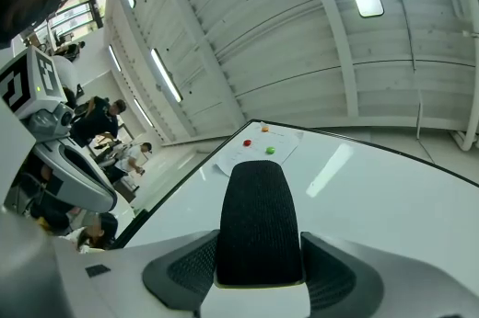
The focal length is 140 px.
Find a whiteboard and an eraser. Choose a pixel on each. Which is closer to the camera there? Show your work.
Whiteboard: at (382, 209), depth ~ 25.5 cm
Eraser: at (253, 222), depth ~ 9.6 cm
Comparison: 9.6 < 25.5
Closer to the camera: eraser
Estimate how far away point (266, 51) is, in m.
1.383
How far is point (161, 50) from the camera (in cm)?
207.0
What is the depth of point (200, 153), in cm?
338.2
